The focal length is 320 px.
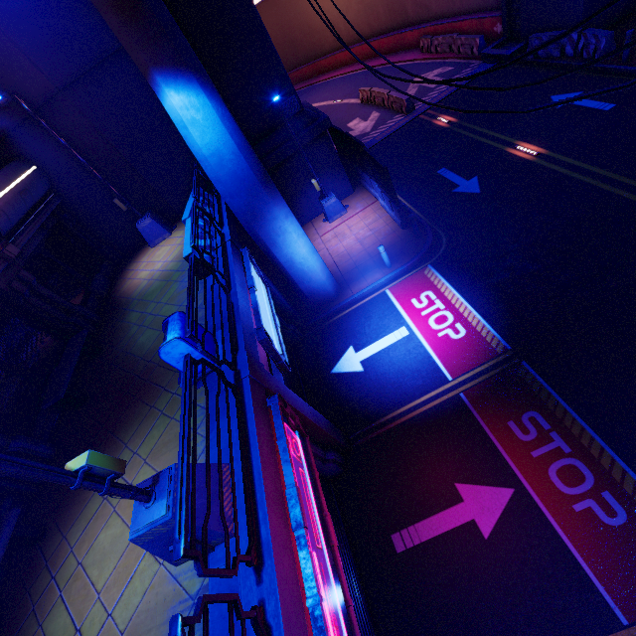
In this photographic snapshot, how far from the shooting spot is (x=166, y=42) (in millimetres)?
8570

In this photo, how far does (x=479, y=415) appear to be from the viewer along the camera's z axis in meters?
8.05

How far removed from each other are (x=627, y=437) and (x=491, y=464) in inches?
105

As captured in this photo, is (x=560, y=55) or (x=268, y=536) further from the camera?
(x=560, y=55)

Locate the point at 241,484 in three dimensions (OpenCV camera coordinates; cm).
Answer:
(-108, 236, 450)

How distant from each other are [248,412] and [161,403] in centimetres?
293

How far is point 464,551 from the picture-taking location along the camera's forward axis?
6.69m

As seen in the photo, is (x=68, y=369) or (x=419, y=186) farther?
(x=419, y=186)

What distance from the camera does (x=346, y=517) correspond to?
8.12 m

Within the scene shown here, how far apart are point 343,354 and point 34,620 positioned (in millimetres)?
8952

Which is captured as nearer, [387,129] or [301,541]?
[301,541]

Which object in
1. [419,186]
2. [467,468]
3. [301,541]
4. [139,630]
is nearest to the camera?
[301,541]

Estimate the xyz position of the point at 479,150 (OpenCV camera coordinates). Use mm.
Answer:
(7272, -7541, 14320)

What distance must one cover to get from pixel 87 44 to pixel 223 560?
51.7 ft

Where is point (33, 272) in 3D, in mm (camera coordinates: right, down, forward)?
(-9569, -1520, 10688)

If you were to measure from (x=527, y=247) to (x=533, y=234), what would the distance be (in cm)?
63

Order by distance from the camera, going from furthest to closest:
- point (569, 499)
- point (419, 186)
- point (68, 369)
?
point (419, 186), point (68, 369), point (569, 499)

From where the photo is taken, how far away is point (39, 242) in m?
11.4

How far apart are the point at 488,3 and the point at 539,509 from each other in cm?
2706

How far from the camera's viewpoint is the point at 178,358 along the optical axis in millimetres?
6375

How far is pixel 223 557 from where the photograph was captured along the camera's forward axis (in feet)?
14.2

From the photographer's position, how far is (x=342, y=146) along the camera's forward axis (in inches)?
655

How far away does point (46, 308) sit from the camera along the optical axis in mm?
9883
